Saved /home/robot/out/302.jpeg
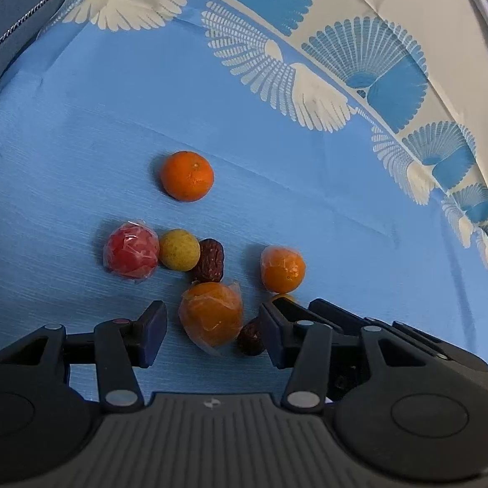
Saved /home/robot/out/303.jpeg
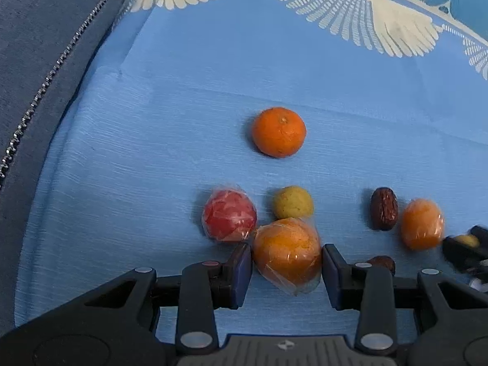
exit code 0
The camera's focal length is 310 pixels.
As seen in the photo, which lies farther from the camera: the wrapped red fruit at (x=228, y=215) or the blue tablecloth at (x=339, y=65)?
It's the blue tablecloth.
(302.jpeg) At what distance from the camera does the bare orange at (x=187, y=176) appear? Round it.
21 centimeters, roughly.
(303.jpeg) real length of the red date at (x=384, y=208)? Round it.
Maybe 3 centimeters.
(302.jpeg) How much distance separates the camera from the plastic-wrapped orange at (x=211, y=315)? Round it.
The plastic-wrapped orange at (x=211, y=315) sits about 17 centimeters away.
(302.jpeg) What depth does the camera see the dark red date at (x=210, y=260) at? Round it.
Maybe 20 centimeters.
